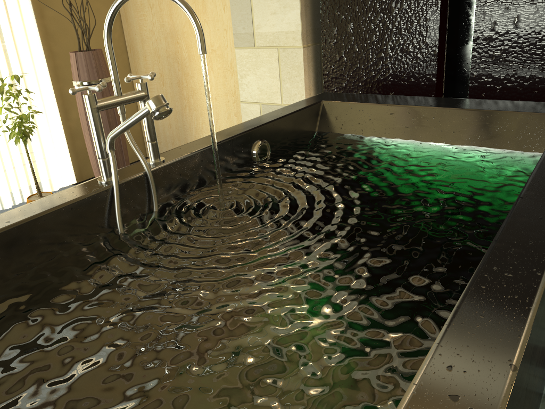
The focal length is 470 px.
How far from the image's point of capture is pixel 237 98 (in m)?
3.24

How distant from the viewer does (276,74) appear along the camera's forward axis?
2592 millimetres

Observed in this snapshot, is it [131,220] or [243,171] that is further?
[243,171]

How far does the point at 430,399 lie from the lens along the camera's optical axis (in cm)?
50

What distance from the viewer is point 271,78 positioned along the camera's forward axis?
2.62 meters

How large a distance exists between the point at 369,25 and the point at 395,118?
0.65 metres

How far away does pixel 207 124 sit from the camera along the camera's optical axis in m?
3.51

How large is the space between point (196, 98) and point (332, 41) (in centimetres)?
142

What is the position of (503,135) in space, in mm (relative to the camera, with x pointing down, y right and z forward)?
(-208, 773, 1578)

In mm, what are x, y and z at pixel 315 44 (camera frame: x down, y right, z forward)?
(-819, 230, 2529)

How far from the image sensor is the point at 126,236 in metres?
1.19

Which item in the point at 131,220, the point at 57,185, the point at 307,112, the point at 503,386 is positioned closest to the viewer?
the point at 503,386

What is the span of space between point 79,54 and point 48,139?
0.92 meters

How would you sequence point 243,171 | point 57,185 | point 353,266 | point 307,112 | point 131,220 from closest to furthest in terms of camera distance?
point 353,266 < point 131,220 < point 243,171 < point 307,112 < point 57,185

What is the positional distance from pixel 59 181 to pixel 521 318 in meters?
3.40

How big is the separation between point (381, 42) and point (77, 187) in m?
1.58

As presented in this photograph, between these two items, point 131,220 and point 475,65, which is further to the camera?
point 475,65

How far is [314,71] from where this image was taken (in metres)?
2.57

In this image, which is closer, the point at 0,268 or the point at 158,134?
the point at 0,268

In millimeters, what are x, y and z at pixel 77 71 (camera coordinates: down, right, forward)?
(-712, -1102, 2674)

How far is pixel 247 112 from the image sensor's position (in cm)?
281

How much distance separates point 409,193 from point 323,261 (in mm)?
433

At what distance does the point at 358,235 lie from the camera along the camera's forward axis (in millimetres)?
1097
